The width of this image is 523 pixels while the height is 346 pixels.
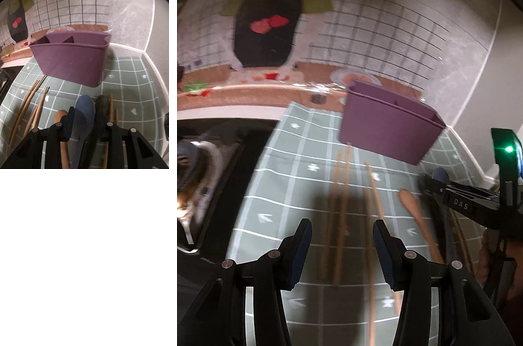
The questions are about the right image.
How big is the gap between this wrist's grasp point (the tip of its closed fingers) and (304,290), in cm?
9.0

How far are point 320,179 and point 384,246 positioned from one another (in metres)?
0.165

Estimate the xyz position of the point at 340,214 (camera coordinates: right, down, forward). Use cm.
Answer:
(-1.2, 5.4, 20.7)

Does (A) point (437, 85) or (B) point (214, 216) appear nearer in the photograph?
(B) point (214, 216)

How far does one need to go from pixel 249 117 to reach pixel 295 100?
11.3cm

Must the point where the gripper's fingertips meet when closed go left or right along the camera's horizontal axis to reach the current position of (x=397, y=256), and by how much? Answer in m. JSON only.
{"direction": "right", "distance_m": 0.032}

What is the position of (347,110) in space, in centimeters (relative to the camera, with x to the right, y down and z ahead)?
(-0.3, -10.4, 25.7)

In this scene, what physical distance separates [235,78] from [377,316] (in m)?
0.531

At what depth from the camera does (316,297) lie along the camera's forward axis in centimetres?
13.0

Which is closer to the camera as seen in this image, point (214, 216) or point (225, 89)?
point (214, 216)

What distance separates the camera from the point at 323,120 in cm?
34.2

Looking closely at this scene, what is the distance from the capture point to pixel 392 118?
25.5cm

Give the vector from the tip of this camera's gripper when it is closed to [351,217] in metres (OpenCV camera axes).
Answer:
(0.009, 0.018, 0.079)

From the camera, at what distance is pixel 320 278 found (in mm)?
146

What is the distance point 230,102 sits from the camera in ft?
1.035

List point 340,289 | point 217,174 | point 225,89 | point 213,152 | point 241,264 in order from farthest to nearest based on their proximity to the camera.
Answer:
point 225,89, point 213,152, point 217,174, point 340,289, point 241,264

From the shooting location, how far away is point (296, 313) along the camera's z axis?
0.365ft

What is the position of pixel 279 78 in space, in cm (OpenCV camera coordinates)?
(-16.0, -22.3, 31.2)

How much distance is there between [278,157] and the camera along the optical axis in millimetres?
238

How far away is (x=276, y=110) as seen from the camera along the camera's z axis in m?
0.338

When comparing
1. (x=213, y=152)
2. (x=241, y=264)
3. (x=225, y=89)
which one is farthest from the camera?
(x=225, y=89)

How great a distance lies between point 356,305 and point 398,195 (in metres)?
0.174

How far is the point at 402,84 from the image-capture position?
1.107 ft

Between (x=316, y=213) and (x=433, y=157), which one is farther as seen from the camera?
(x=433, y=157)

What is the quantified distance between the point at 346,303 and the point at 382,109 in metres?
0.269

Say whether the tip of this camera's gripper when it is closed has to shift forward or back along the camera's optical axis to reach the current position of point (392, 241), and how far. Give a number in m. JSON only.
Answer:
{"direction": "back", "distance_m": 0.041}

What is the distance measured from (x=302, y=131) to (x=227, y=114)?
8.42 inches
